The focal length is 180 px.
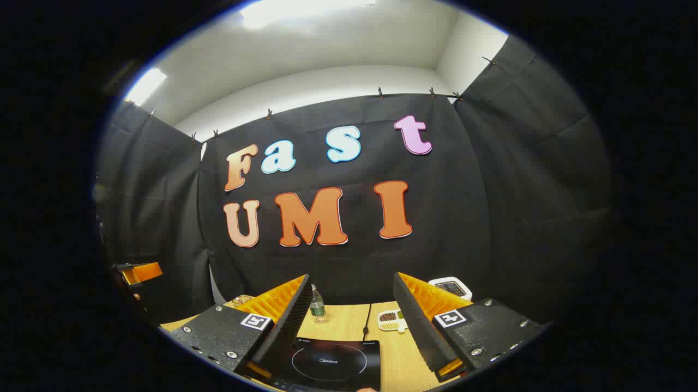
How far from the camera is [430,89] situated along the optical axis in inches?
37.41

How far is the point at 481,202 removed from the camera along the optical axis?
70.6cm

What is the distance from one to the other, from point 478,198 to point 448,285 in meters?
0.530

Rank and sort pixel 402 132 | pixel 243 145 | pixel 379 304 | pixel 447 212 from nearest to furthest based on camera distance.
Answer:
pixel 379 304 < pixel 447 212 < pixel 402 132 < pixel 243 145

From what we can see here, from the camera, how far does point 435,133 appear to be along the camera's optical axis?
812mm

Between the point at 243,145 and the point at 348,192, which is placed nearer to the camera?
the point at 348,192

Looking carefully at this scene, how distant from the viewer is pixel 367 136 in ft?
2.794

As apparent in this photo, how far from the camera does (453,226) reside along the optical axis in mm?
714

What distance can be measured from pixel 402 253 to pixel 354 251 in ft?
0.724

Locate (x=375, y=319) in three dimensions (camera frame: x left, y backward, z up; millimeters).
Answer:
(-98, -516, -524)

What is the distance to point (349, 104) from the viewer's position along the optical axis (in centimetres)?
92.1

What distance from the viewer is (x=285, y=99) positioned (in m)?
1.126

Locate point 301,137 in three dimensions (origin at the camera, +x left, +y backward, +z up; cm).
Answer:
(27.7, -90.1, 40.7)

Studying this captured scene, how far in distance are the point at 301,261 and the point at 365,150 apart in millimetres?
697

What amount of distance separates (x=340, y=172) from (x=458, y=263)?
78.0cm

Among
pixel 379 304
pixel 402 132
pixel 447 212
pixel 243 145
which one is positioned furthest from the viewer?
pixel 243 145

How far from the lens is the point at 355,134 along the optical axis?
863 mm

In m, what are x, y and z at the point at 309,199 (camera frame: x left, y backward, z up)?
(0.197, -0.817, 0.005)

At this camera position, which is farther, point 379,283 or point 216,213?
point 216,213

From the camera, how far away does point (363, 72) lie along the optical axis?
47.97 inches

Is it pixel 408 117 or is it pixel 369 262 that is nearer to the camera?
pixel 369 262

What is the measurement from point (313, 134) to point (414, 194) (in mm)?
650

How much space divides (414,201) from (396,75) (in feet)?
4.863
